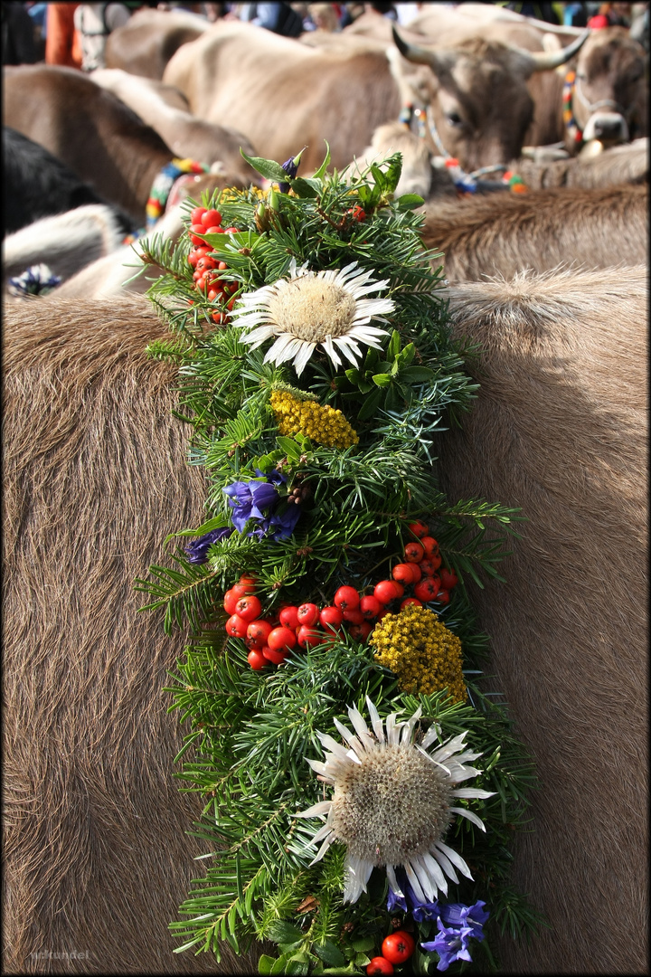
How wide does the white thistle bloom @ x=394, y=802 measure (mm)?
95 mm

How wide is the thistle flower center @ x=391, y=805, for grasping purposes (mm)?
58 mm

